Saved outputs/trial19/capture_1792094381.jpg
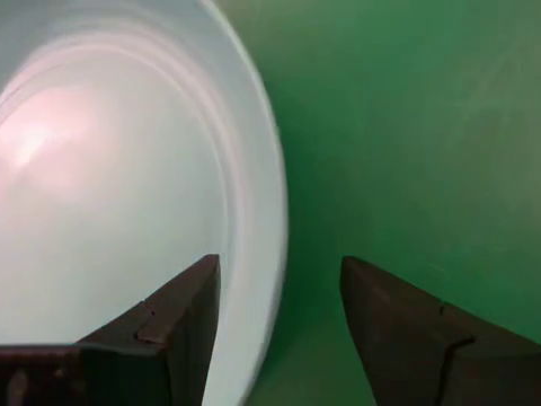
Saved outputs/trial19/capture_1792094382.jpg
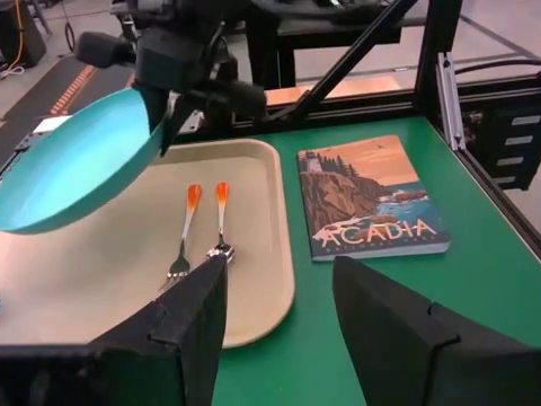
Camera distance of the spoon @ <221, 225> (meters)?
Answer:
Around 0.470 meters.
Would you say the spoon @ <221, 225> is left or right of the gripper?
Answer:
Left.
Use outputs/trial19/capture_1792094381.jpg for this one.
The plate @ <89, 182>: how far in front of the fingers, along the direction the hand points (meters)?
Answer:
Around 0.080 meters.
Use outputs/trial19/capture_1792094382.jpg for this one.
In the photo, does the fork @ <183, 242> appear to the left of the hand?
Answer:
Yes.
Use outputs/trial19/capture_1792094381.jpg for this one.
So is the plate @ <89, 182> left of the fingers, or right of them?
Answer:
Left.
